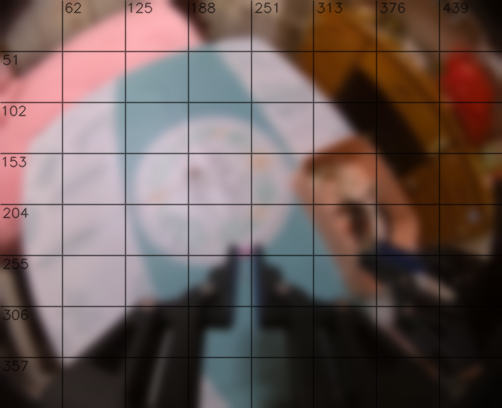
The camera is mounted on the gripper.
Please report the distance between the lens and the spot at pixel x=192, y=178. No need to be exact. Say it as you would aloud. twenty-four centimetres
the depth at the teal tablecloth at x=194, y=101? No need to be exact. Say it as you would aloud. twenty-eight centimetres
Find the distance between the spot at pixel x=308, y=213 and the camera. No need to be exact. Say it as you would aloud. twenty-three centimetres
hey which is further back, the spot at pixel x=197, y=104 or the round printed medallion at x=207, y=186 the spot at pixel x=197, y=104
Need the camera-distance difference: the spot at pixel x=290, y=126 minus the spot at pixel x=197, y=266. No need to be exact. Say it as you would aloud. seven centimetres
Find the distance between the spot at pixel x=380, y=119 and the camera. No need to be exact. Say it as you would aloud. eighty-three centimetres
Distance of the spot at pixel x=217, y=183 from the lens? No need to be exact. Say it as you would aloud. twenty-four centimetres
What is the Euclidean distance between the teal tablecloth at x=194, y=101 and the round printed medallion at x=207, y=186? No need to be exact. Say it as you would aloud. fifteen centimetres
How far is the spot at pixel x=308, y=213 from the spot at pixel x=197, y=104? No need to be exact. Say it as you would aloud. twenty-three centimetres
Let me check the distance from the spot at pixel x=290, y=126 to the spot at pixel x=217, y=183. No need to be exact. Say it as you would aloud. fourteen centimetres
